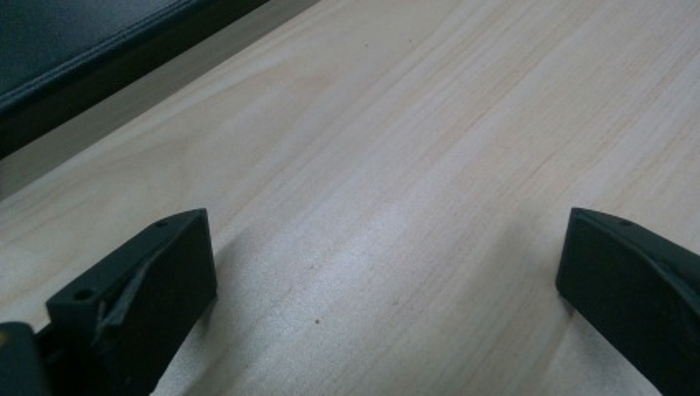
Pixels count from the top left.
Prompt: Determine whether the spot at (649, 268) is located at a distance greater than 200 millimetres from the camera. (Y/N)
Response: N.

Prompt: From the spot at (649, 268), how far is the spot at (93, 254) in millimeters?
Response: About 176 millimetres apart.

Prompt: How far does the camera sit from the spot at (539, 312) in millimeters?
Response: About 126 millimetres from the camera.

